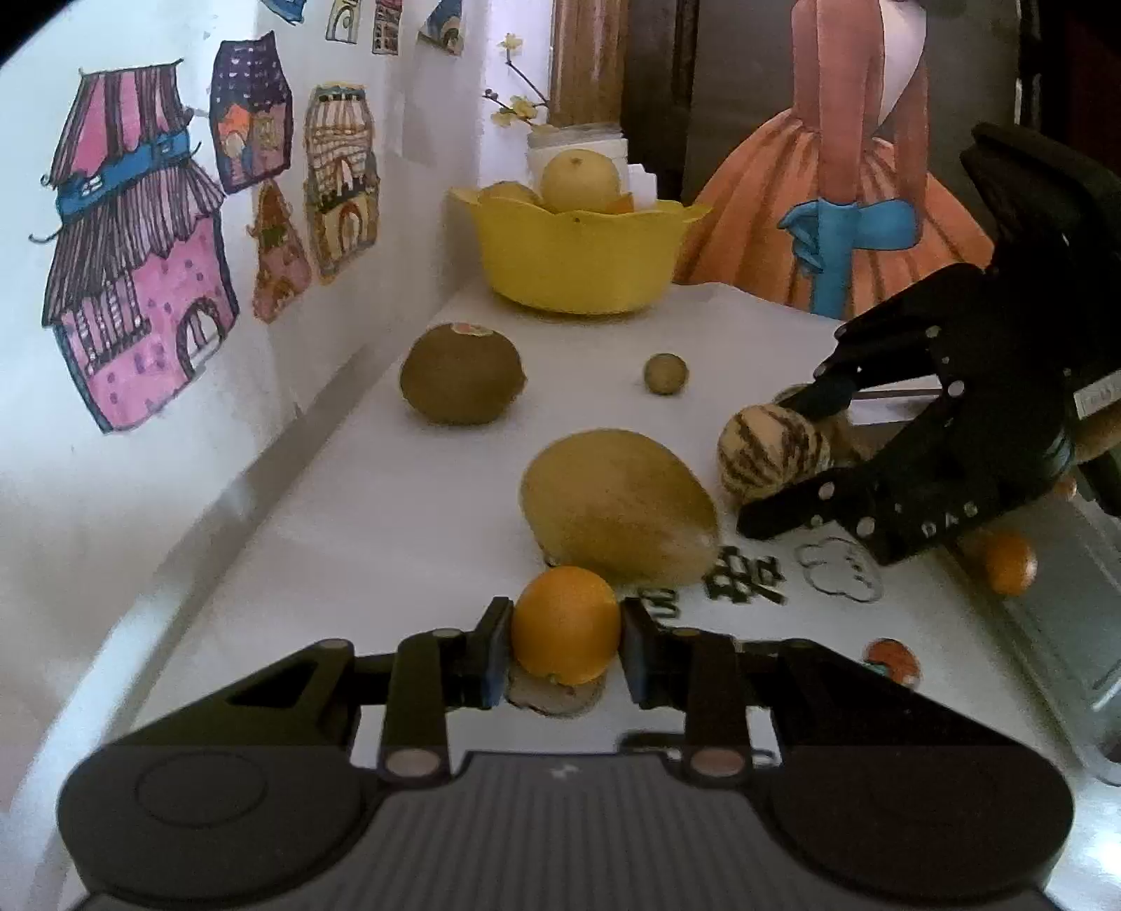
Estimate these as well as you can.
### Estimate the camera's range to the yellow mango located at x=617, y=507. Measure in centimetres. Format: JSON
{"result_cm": 16.3}

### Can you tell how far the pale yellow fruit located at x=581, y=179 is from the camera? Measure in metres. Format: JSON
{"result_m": 0.304}

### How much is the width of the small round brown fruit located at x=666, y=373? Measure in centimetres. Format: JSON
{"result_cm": 2.9}

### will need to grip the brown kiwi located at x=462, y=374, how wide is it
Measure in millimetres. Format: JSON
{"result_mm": 66}

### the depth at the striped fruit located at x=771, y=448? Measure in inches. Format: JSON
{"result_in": 7.9}

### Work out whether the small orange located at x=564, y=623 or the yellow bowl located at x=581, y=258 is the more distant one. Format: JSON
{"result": "yellow bowl"}

